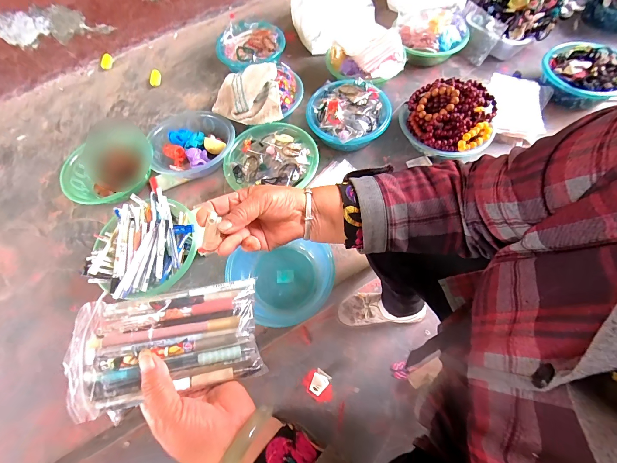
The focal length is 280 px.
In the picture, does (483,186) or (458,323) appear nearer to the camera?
(483,186)

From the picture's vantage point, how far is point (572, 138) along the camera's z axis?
221 mm

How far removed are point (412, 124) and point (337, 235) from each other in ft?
1.770

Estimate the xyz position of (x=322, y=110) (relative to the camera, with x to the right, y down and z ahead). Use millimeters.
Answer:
(36, -328, 758)

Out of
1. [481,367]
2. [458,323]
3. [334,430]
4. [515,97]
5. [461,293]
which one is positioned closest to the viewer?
[481,367]

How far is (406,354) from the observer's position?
29.11 inches

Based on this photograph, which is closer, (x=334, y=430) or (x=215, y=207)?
(x=215, y=207)

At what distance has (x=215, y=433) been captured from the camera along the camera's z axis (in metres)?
0.227

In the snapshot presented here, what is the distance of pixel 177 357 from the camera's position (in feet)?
0.843

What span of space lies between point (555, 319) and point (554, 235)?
0.212ft

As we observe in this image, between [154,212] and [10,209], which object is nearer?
[154,212]

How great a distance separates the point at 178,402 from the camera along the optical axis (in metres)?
0.232

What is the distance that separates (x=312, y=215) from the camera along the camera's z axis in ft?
1.069

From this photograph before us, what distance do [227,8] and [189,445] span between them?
147.0cm

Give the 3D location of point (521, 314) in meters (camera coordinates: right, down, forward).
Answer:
(0.173, 0.068, 0.227)

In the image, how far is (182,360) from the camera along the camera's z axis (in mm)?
258

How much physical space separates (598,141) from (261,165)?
596mm

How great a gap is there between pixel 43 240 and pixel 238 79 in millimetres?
693

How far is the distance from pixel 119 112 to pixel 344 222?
0.968m

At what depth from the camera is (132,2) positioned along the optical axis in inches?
39.22

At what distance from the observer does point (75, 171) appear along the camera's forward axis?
2.276 ft

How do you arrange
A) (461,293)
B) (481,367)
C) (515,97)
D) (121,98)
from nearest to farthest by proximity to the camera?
(481,367) → (461,293) → (515,97) → (121,98)

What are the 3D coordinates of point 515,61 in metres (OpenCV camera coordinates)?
(0.692, -0.568, 0.932)
